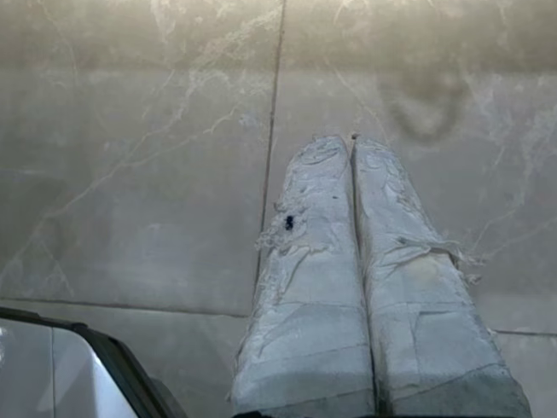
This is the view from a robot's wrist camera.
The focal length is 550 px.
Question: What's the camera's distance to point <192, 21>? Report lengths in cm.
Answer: Around 79.0 centimetres.

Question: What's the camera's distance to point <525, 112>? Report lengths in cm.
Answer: Around 68.8 centimetres.

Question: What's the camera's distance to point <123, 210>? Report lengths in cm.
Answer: Around 71.1 centimetres.

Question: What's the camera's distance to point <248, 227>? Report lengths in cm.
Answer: Around 68.5 centimetres.

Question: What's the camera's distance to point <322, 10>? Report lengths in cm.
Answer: Around 77.1 centimetres.

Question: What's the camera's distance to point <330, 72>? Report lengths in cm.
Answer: Around 73.9 centimetres.

